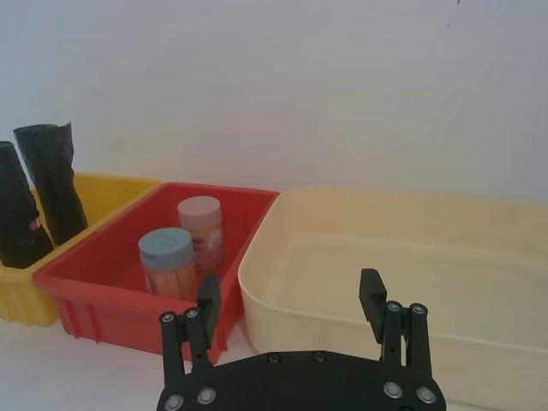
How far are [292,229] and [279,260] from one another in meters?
0.059

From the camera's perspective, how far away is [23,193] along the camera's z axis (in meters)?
0.345

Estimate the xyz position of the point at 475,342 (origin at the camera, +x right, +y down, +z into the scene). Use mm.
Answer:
(130, 89, 216)

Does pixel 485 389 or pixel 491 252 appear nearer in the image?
pixel 485 389

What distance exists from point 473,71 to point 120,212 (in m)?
0.482

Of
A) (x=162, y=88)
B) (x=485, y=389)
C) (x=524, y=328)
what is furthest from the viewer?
(x=162, y=88)

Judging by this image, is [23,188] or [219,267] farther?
[219,267]

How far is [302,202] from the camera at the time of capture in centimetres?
47.0

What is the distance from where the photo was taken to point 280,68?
0.473 m

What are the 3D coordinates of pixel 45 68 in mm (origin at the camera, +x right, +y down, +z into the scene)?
(-365, -219, 535)

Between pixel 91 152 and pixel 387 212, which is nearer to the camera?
pixel 387 212

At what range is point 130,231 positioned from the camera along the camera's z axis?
418 millimetres

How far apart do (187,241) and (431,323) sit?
25.9 cm

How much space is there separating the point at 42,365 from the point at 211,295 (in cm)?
24.9

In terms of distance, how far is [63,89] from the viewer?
21.39 inches

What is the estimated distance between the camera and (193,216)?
378 millimetres

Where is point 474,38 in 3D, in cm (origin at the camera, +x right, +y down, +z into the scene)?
(25.2, -20.8, 42.0)

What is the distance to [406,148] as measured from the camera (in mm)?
485

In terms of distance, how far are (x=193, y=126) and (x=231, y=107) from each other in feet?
0.233

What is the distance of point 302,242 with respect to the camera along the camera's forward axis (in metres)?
0.477

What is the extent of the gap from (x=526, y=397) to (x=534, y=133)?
0.359 m

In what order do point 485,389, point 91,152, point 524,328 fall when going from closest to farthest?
point 485,389 → point 524,328 → point 91,152

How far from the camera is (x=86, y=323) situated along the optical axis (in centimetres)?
30.5
